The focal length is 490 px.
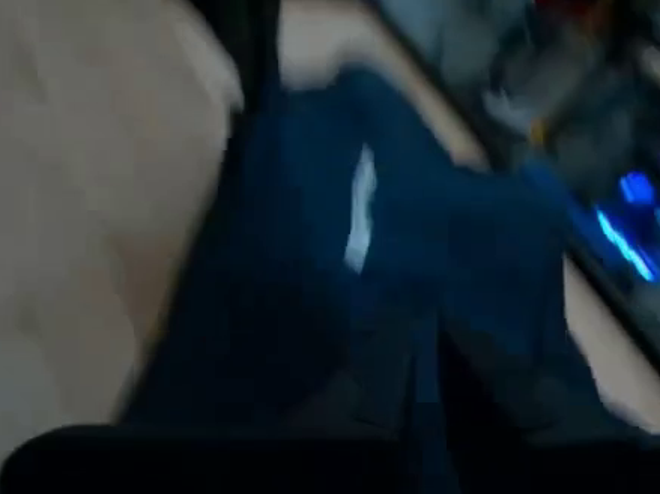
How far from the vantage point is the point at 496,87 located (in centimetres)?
296.8

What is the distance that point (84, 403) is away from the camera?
0.274m

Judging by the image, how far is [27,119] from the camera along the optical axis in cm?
37.5

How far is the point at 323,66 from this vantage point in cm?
60.5

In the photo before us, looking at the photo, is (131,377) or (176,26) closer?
(131,377)

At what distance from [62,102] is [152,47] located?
126mm

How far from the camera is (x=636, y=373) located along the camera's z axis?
0.485 m

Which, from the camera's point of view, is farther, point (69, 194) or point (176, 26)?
point (176, 26)

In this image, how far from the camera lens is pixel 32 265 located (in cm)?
31.0

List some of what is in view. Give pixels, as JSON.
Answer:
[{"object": "cloth", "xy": [412, 271]}]

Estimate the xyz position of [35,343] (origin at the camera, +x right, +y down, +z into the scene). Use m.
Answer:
(-0.160, 0.053, 0.284)

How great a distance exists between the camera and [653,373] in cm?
49.7

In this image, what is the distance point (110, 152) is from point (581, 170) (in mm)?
2727

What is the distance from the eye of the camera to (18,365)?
273mm

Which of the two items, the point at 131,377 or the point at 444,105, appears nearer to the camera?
the point at 131,377

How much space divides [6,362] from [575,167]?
2875mm

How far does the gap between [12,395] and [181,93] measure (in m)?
0.295

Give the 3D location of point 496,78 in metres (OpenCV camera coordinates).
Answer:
(1.054, -1.062, 2.976)
